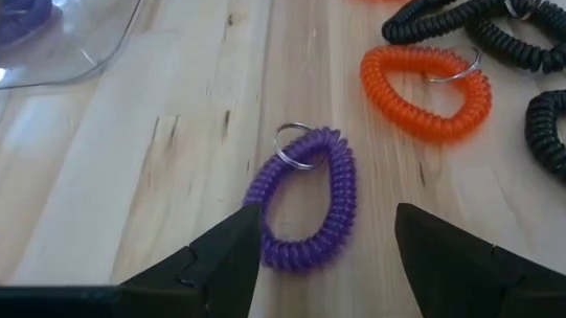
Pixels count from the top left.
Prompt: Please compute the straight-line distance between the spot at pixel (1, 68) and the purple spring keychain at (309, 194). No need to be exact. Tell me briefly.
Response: About 227 millimetres apart.

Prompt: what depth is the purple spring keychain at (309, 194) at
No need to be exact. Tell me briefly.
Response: 138 millimetres.

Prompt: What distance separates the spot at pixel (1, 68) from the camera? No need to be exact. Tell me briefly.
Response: The spot at pixel (1, 68) sits about 229 millimetres away.

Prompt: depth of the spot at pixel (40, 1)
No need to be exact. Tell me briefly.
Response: I'd say 244 millimetres.

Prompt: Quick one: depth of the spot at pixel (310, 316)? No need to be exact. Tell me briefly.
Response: Its depth is about 114 millimetres.

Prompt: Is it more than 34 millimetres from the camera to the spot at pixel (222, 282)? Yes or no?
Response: yes

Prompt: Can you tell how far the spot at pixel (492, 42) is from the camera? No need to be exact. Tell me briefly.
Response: The depth is 151 millimetres.

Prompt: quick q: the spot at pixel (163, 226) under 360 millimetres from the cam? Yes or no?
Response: yes

